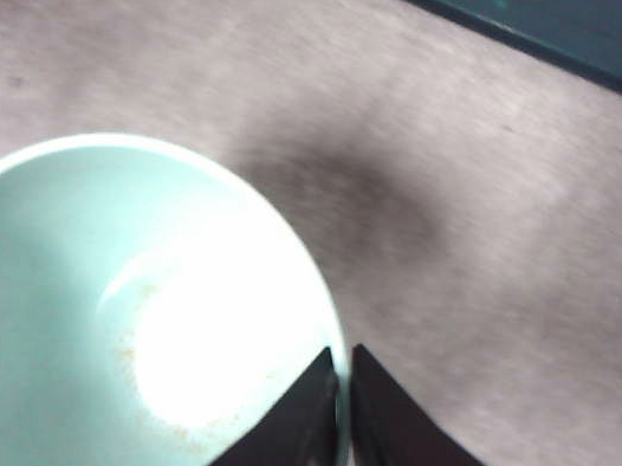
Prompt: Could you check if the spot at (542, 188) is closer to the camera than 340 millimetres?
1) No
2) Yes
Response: 2) Yes

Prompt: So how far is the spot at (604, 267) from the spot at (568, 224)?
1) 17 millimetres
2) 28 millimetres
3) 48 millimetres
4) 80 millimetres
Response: 1) 17 millimetres

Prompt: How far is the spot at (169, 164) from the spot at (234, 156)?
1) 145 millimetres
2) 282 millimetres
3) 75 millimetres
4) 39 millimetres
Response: 3) 75 millimetres

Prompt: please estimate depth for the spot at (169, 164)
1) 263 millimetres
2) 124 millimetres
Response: 2) 124 millimetres

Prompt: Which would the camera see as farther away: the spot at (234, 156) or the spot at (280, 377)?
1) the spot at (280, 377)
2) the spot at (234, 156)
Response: 2) the spot at (234, 156)

